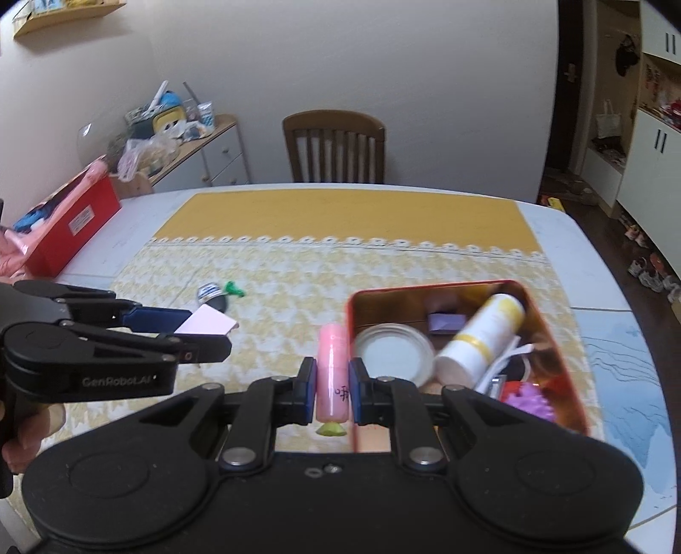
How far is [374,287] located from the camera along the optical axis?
0.387 metres

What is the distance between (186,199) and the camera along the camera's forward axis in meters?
0.646

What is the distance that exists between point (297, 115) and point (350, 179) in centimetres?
32.4

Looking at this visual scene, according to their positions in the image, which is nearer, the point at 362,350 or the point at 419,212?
the point at 362,350

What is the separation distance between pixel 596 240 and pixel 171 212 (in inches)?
92.77

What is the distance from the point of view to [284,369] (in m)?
0.313

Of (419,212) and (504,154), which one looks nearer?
(419,212)

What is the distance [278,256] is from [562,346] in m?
0.392

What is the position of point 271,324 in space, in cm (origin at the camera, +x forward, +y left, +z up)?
(35.8, 7.1, -3.9)

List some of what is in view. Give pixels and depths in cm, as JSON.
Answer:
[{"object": "purple block", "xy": [445, 322], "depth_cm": 30.9}, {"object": "pink tube", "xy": [331, 373], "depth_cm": 13.6}, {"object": "round white lid", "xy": [392, 352], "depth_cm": 28.3}]

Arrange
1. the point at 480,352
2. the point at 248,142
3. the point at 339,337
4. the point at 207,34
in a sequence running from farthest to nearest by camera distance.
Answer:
the point at 248,142, the point at 207,34, the point at 480,352, the point at 339,337

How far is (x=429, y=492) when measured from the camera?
0.046 metres

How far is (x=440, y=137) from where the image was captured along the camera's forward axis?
1.073 metres

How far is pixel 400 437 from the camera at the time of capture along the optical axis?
64mm

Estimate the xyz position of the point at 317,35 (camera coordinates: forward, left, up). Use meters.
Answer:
(0.855, 0.058, 0.907)

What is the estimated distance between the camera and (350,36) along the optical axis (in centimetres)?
84.9

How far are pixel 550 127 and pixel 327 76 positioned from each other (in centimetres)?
90.1

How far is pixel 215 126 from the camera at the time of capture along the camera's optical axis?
105.6 centimetres
